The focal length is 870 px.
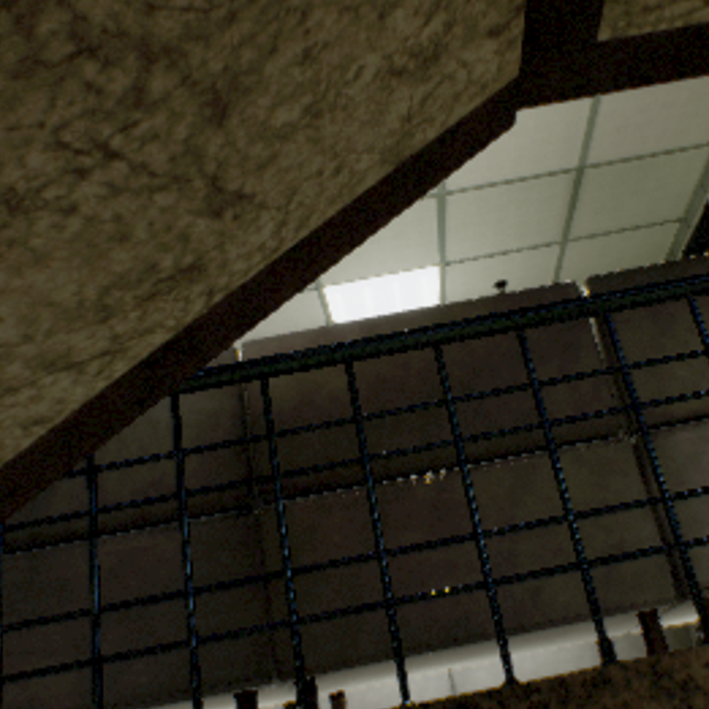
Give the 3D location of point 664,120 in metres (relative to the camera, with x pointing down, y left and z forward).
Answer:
(-1.56, -2.07, 5.62)

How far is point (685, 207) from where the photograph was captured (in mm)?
6703

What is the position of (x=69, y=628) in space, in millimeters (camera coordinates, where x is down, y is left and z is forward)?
(715, 743, 2359)

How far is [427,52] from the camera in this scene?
6.51 ft

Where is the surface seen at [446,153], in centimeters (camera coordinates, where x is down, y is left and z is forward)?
(-57, -26, 239)

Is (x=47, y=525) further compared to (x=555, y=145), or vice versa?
(x=555, y=145)

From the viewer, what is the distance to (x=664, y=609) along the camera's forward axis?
245cm

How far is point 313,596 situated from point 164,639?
0.40 metres

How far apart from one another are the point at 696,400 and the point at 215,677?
150 centimetres

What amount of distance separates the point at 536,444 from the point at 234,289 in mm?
954

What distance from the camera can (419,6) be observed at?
1.84 meters

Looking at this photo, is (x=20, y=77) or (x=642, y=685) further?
(x=642, y=685)

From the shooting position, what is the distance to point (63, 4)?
128 centimetres

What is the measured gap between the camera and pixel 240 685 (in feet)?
7.43

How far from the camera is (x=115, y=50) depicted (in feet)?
4.60

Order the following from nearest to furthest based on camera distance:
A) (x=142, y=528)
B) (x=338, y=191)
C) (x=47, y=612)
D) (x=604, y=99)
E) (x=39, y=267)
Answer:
(x=39, y=267) → (x=338, y=191) → (x=47, y=612) → (x=142, y=528) → (x=604, y=99)

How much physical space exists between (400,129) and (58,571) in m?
1.49

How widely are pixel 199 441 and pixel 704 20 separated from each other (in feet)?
6.09

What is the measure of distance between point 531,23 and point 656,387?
1.07 m

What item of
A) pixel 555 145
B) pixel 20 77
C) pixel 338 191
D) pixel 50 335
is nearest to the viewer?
pixel 20 77

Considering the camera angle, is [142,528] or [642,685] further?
[142,528]

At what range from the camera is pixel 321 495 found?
244 cm

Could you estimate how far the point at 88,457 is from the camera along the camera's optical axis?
245 centimetres
